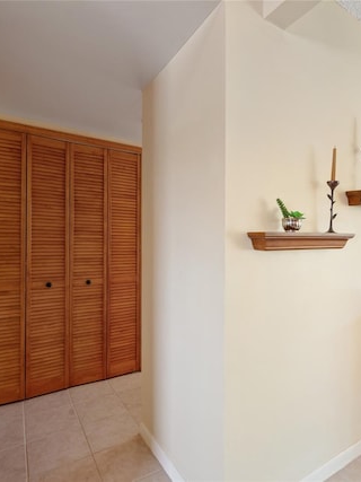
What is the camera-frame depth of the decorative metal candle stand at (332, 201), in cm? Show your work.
Opposite edges: (332, 180), (332, 233)
Physical span parallel to the image plane ~ 26.1 cm
Apparent span = 233 - 180 = 53 px
Focal length ~ 310 px
Distance from the camera = focal length * physical span / apparent span = 310 * 26.1 / 53 = 152.7 cm
